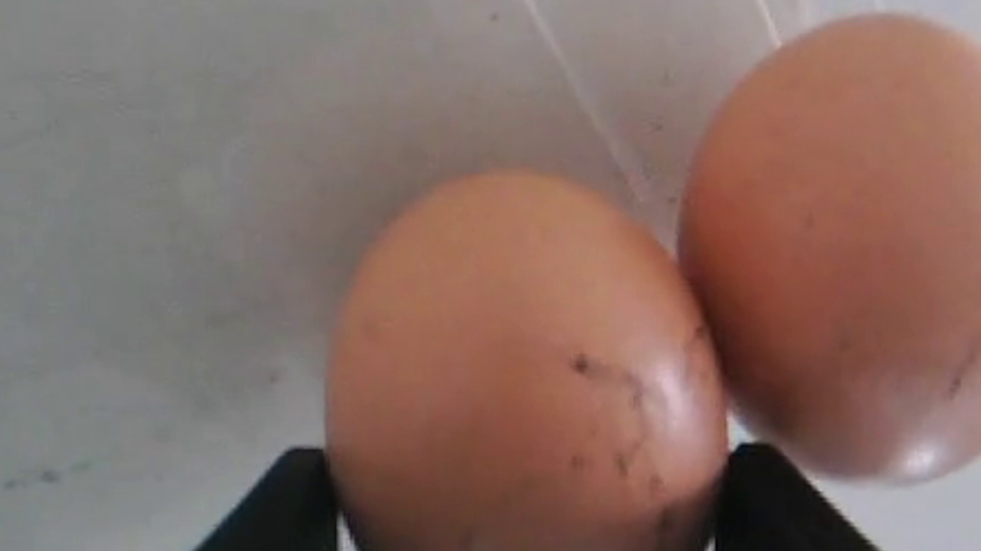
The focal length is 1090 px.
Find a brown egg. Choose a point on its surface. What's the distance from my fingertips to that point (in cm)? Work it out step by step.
Where the fingertips would meet: at (527, 522), depth ≈ 12.0 cm
Brown egg: at (878, 224), depth ≈ 10.7 cm
Ahead = object depth - fingertip depth = 10.7 - 12.0 = -1.3 cm
Right of the fingertips ≈ 3.4 cm
Down from the fingertips ≈ -3.3 cm
Straight-line distance = √(ahead² + right² + down²) = √((-1.3)² + 3.4² + (-3.3)²) = 4.9 cm
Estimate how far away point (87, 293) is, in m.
0.12
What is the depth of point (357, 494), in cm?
10.6
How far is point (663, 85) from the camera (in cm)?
13.4
